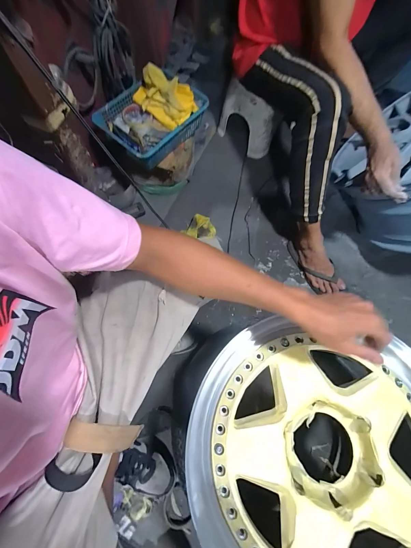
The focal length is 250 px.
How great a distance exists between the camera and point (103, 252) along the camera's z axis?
27.9 centimetres

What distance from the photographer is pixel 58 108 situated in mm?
386

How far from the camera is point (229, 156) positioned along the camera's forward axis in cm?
103.6

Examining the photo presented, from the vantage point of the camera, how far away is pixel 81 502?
361 millimetres

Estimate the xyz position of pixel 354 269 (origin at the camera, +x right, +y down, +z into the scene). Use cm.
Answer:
(52.3, -1.5, 89.0)

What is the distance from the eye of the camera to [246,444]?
0.42 m

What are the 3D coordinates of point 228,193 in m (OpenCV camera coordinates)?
(0.090, -0.309, 0.977)

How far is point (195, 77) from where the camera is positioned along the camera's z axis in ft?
4.11

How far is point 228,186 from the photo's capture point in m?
0.98

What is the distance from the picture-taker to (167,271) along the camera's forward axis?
36.1 cm

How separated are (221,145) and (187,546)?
1305 millimetres

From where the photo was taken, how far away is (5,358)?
0.771ft

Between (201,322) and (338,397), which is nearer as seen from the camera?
(338,397)

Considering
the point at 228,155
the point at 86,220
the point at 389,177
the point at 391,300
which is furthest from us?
the point at 228,155

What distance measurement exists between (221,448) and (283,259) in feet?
2.12

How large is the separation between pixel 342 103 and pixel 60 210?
584mm

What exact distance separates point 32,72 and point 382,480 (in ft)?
2.55

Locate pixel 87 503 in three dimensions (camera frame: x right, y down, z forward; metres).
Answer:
(-0.170, 0.329, 0.363)

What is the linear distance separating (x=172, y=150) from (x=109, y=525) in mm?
906

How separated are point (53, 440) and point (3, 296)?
199 millimetres

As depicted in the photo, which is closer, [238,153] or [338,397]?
[338,397]

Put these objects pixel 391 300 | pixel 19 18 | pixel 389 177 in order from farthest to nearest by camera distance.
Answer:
pixel 391 300
pixel 389 177
pixel 19 18
